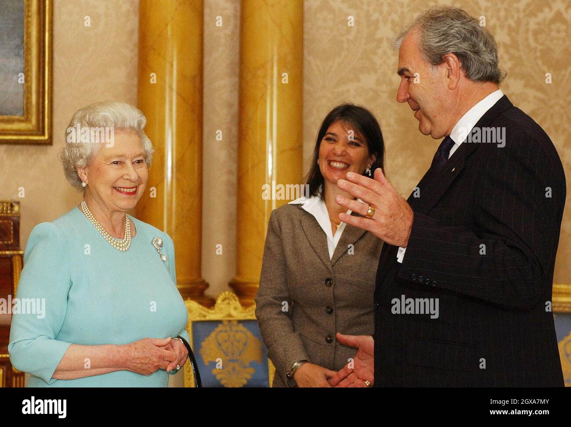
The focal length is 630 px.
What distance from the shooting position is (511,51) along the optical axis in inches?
192

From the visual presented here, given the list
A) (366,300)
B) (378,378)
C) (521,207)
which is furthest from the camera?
(366,300)

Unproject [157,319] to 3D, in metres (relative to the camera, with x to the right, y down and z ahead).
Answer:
(-0.47, 0.39, 2.30)

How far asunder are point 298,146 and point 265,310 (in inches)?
76.0

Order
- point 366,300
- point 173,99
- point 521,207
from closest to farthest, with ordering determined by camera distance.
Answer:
point 521,207
point 366,300
point 173,99

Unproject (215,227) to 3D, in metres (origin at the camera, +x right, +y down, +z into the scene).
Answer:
(-0.55, 0.11, 4.88)

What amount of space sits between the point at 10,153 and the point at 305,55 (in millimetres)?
2383

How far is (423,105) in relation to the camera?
2.10m

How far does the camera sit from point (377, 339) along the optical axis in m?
2.12

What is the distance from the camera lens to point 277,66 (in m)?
4.47

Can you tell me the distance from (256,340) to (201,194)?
4.65 ft

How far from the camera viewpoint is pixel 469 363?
185cm

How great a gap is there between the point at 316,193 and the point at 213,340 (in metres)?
1.12

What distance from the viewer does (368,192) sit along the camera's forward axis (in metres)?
1.71

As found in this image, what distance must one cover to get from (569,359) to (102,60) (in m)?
3.86

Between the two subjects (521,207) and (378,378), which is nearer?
(521,207)

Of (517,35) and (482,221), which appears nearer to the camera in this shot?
(482,221)

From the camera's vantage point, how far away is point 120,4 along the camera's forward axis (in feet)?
15.8

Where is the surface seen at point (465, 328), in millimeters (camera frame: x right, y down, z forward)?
(534, 340, 1855)

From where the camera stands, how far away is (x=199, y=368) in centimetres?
354

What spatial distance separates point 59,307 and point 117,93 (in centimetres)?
311

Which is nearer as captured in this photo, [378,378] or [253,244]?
[378,378]

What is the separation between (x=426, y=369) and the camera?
6.27ft
